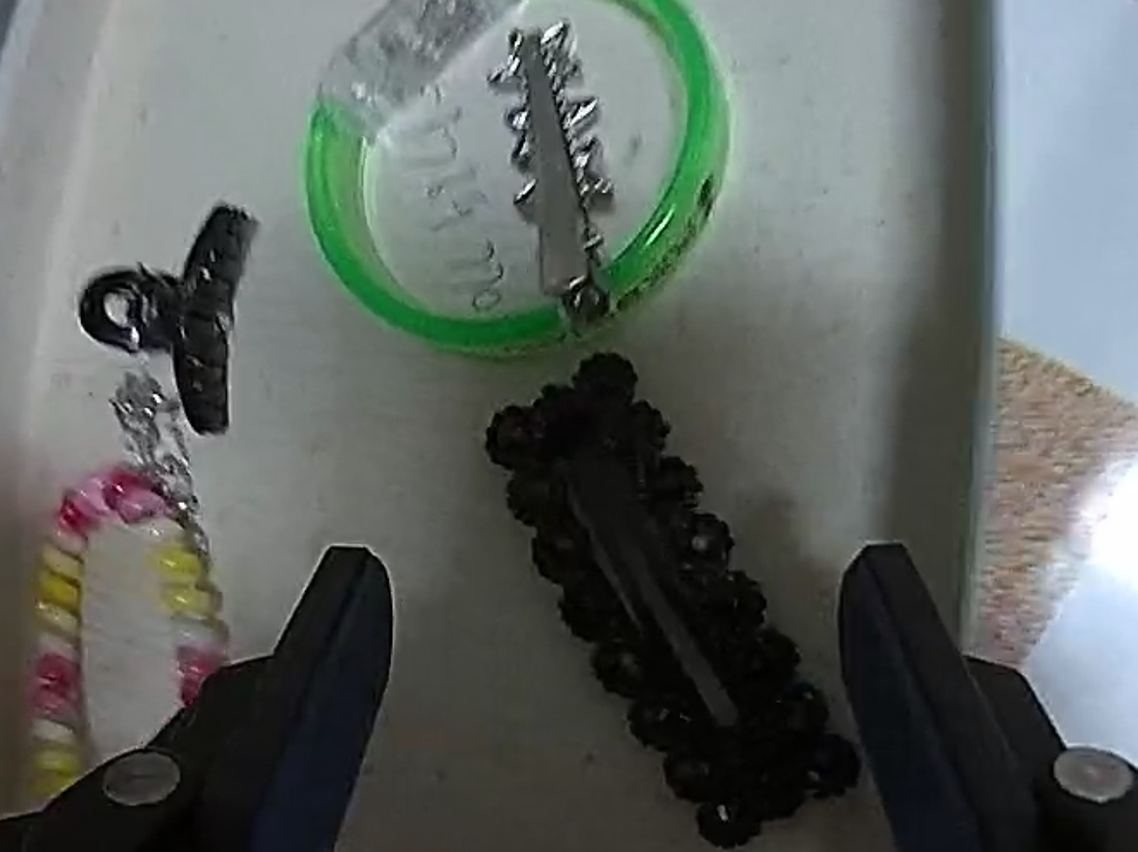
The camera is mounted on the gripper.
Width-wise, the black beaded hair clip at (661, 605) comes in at 1.0 inches.
